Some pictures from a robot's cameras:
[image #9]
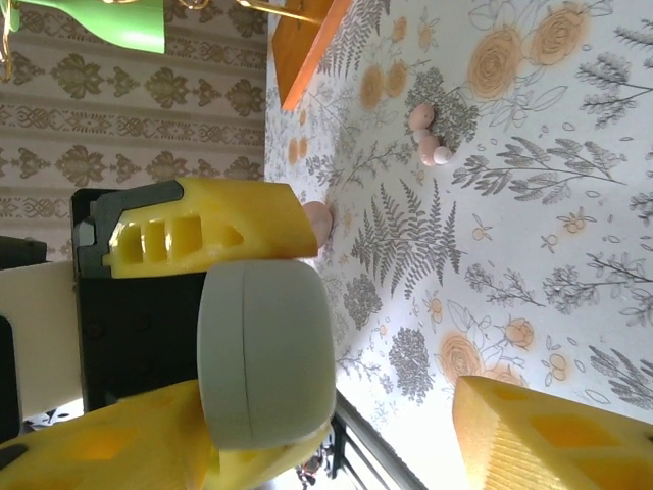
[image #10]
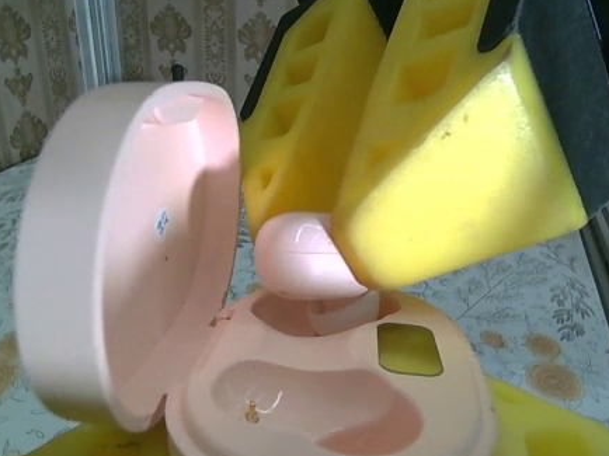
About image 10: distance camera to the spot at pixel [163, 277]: 3.0 in
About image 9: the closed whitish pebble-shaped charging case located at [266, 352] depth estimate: 2.9 in
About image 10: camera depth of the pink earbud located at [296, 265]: 3.2 in
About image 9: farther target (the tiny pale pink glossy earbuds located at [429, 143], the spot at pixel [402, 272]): the spot at pixel [402, 272]
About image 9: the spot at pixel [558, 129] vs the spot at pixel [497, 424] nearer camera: the spot at pixel [497, 424]
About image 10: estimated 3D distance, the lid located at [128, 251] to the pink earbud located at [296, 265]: 1.0 in
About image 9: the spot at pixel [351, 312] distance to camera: 16.5 in
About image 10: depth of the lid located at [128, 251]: 2.6 in
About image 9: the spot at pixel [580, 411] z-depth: 2.8 in
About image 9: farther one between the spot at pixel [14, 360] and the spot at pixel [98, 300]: the spot at pixel [98, 300]
